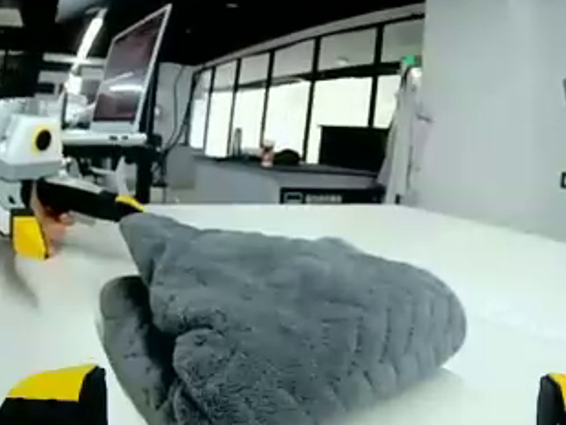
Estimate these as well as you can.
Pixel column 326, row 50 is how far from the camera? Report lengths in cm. 462.2
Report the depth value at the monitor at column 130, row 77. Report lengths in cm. 68.7
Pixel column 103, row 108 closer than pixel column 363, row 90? Yes
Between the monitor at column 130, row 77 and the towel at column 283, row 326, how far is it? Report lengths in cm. 67.9
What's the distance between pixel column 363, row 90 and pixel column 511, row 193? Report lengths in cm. 234.2
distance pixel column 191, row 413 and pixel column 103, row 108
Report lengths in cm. 83.2
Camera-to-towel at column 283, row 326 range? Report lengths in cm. 16.3
